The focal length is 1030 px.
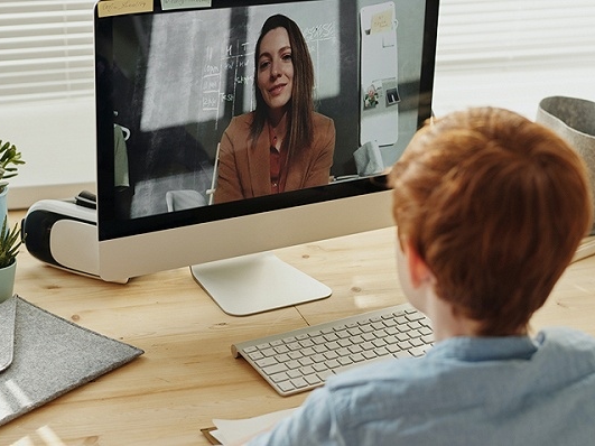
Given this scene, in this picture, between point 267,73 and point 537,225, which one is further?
point 267,73

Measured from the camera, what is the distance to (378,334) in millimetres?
1493

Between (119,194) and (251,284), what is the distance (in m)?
0.32

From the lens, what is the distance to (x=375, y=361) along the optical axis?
4.63ft

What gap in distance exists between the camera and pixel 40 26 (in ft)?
6.65

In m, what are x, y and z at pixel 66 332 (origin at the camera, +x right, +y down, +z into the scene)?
(-0.33, 0.16, 1.47)

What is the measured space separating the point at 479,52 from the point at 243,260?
0.91 m

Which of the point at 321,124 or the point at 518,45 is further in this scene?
the point at 518,45

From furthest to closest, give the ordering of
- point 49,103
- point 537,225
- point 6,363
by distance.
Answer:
point 49,103 → point 6,363 → point 537,225

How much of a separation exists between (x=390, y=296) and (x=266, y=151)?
32cm

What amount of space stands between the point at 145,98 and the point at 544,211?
2.32 ft

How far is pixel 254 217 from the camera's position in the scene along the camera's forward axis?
1541 mm

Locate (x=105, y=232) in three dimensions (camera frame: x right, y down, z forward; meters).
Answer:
(-0.26, 0.01, 1.43)

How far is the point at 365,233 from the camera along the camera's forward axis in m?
1.90

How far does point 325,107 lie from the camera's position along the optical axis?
1.54m

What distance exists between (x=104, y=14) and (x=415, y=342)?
622 millimetres

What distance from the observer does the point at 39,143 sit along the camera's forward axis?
6.80 feet

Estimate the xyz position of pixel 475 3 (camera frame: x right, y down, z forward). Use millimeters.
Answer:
(395, -486, 2291)

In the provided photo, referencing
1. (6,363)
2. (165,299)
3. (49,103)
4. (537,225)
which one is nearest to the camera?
(537,225)

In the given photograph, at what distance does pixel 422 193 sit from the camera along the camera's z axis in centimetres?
88

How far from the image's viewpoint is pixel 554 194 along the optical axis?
845 mm

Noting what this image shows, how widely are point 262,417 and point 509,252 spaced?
0.52 metres
